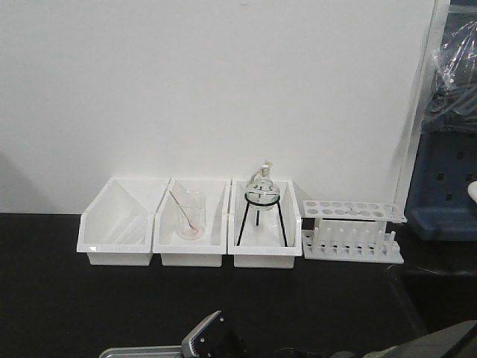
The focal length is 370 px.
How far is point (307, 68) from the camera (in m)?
0.83
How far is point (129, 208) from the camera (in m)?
0.98
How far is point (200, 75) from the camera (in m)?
0.85
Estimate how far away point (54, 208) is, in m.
1.01
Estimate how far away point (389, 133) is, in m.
0.89
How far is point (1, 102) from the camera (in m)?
0.88
